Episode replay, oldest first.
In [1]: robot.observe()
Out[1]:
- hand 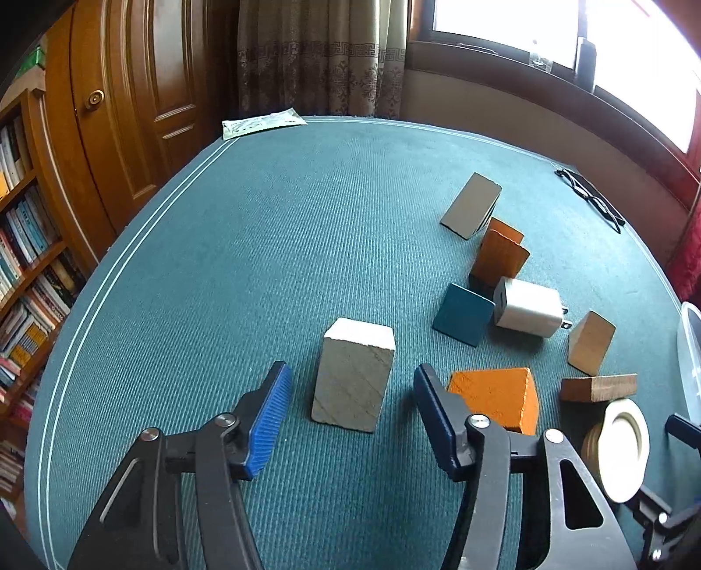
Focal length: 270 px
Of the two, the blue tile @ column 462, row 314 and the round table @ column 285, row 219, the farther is the round table.
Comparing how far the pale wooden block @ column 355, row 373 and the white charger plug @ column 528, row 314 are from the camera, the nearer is the pale wooden block.
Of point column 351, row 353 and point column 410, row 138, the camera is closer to point column 351, row 353.
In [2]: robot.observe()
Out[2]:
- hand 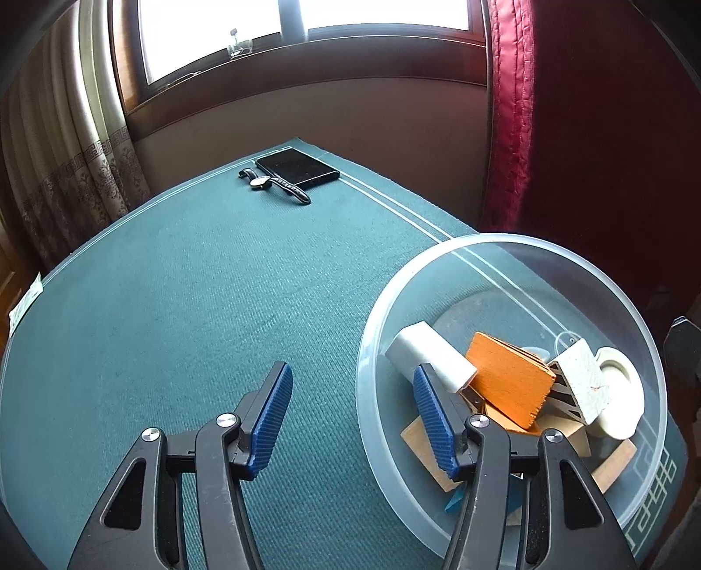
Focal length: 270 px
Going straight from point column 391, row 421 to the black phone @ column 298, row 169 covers 34.1 centimeters.
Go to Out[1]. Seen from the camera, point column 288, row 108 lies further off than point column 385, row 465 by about 64.0 centimeters.
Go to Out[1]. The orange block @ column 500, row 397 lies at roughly 9.8 centimeters from the camera.
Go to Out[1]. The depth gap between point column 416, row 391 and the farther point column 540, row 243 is 9.5 centimeters.
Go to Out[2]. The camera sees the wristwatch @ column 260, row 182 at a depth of 33.2 centimeters.
